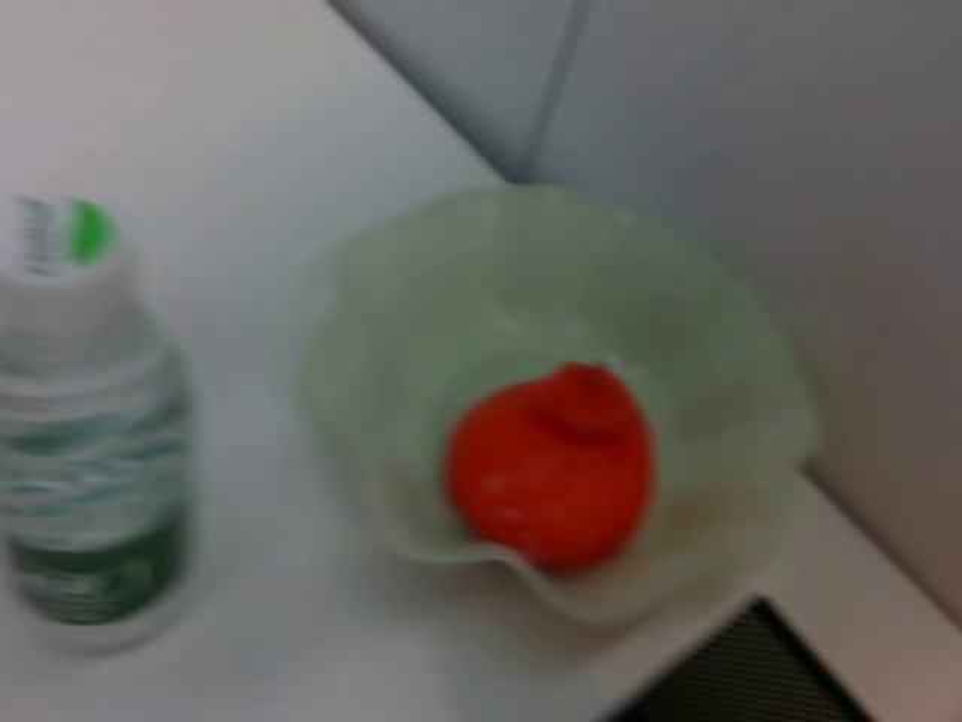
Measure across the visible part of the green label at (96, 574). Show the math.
Physical span ≈ 5.6 cm
Edge pixels: (20, 588), (184, 560)
Span in the image = √((184 − 20)² + (588 − 560)²) = 166 px
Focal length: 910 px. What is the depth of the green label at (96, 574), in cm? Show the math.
Depth = focal length × physical span / span in the image = 910 × 5.6 / 166 = 30.7 cm
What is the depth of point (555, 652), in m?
0.357
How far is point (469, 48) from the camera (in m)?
0.518
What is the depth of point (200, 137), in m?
0.495
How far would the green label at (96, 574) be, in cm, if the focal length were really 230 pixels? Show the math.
Depth = focal length × physical span / span in the image = 230 × 5.6 / 166 = 7.8 cm
